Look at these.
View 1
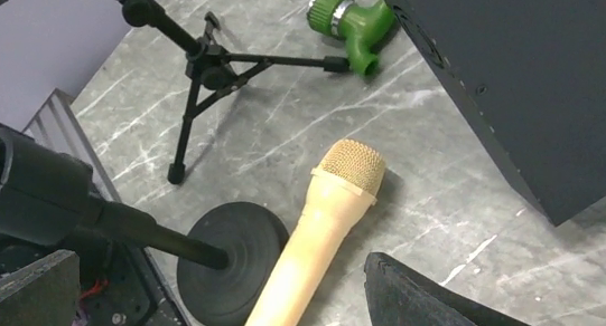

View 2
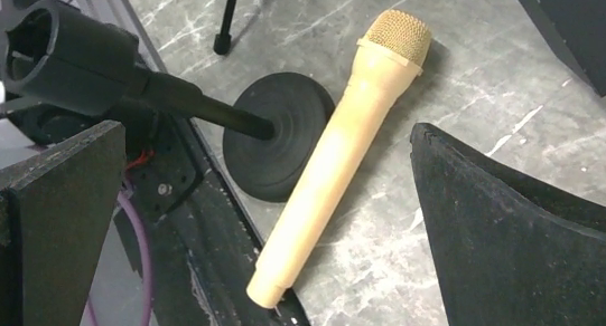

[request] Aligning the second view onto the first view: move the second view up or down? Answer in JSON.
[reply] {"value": "down"}
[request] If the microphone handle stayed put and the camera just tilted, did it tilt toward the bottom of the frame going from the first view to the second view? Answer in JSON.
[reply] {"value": "yes"}
